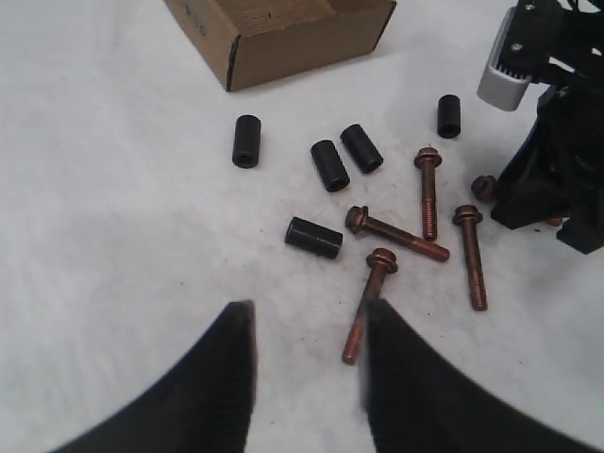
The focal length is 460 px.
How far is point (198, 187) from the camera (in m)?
0.299
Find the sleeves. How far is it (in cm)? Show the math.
Pixel: (328, 165)
Endpoints: (319, 142), (340, 189)
Apparent size = √((340 - 319)² + (189 - 142)²) = 51 px
Real size ≈ 3.6 cm
Depth = focal length · real size / apparent size = 460 · 3.6 / 51 = 32.5 cm
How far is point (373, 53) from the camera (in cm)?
41.7
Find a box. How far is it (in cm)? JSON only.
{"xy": [284, 38], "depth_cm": 33.3}
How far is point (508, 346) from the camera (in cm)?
29.4
